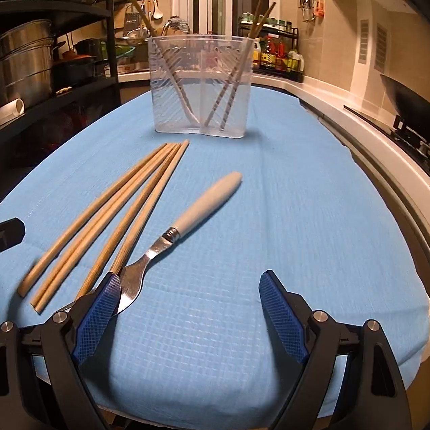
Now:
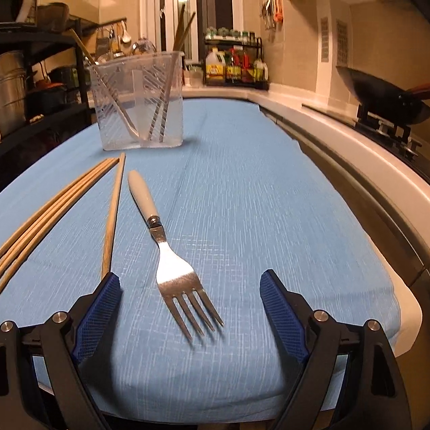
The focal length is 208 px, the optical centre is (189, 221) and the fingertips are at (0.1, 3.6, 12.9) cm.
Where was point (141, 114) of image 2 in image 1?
[203, 96]
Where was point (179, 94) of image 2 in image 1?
[247, 81]
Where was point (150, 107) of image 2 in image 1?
[215, 89]
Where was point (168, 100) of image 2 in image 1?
[237, 86]
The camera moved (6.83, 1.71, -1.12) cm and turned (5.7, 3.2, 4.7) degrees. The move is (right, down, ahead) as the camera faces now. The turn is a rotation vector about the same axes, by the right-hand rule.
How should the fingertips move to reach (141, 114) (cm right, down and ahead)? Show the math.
Match in image 1: (203, 96)
Lens distortion: too large to triangulate
Depth by eye ~ 28.6 cm
Right of the camera ~ -7.5 cm
Down from the camera ~ -16.6 cm
Offset = (right, down, depth) - fingertips = (-7.5, -16.6, 28.6) - (0.1, 3.6, 12.9) = (-7.6, -20.2, 15.7) cm
Would the fingertips close on that exact spot? no
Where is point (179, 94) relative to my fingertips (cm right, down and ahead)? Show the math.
Match in image 1: (247, 81)
Lens distortion: too large to triangulate
Depth by eye ~ 26.8 cm
Right of the camera ~ -1.5 cm
Down from the camera ~ -18.9 cm
Offset = (right, down, depth) - fingertips = (-1.5, -18.9, 26.8) - (0.1, 3.6, 12.9) = (-1.6, -22.5, 13.9) cm
Would the fingertips close on that exact spot? no
